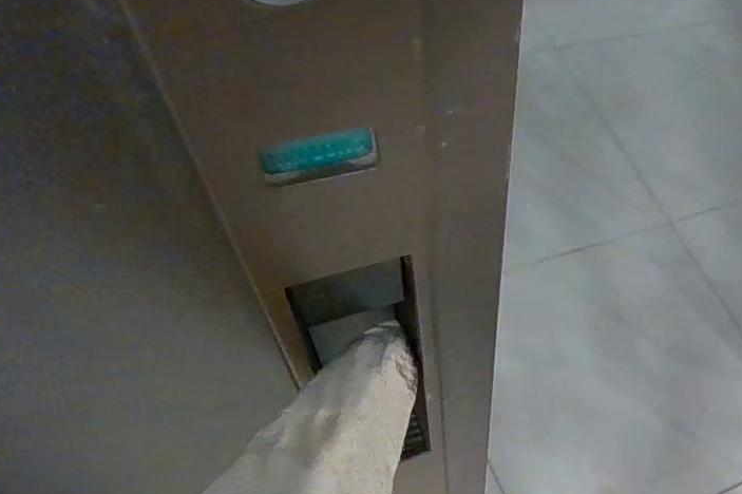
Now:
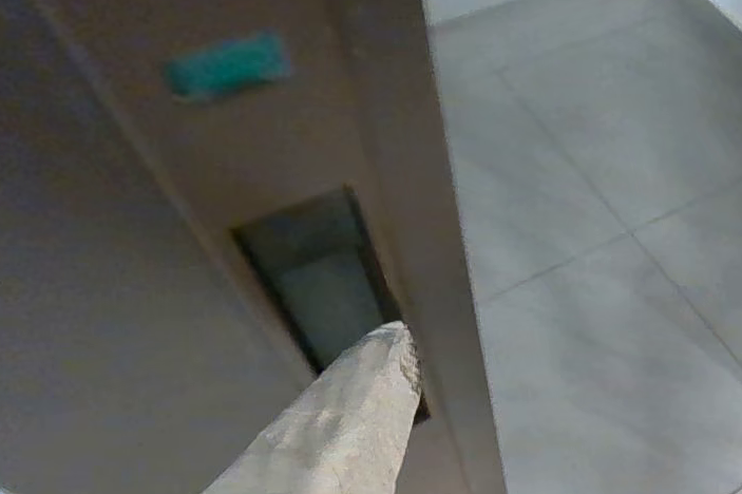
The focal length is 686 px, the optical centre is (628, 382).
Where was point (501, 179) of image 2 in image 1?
[552, 153]
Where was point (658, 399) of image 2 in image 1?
[680, 384]
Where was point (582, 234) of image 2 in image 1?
[624, 217]
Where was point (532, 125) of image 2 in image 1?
[587, 105]
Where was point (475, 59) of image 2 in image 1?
[538, 33]
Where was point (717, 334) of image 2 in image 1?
out of view
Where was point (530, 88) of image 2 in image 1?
[588, 69]
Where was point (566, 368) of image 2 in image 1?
[596, 342]
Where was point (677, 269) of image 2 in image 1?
[710, 264]
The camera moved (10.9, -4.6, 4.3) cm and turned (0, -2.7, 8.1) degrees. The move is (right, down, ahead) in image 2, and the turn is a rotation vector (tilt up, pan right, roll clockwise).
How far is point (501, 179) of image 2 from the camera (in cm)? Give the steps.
In image 1: (552, 153)
Lens distortion: small
Corrected for the turn = (552, 153) rotated by (0, 2.7, -8.1) degrees = (553, 165)
Disparity in x = 553 − 501 = 52 px
Pixels from centre = 553 − 628 = -75 px
Depth = (focal length × move right − pixels from centre × move ahead) ÷ disparity = (686 × 10.9 − (-75) × 4.3) ÷ 52 = (7477.4 − (-322.5)) ÷ 52 = 7799.9 ÷ 52 = 150.0 cm
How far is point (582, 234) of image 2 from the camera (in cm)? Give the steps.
In image 1: (624, 217)
Lens distortion: small
Corrected for the turn = (624, 217) rotated by (0, 2.7, -8.1) degrees = (633, 217)
Disparity in x = 633 − 582 = 51 px
Pixels from centre = 633 − 628 = 5 px
Depth = (focal length × move right − pixels from centre × move ahead) ÷ disparity = (686 × 10.9 − 5 × 4.3) ÷ 51 = (7477.4 − 21.5) ÷ 51 = 7455.9 ÷ 51 = 146.2 cm
